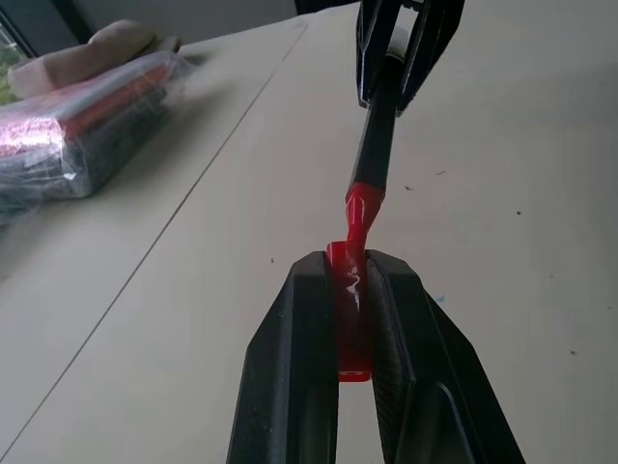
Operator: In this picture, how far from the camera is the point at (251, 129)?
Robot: 13.5 inches
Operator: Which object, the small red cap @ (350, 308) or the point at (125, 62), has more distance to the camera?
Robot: the point at (125, 62)
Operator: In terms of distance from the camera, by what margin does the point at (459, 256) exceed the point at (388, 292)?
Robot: 4.6 inches
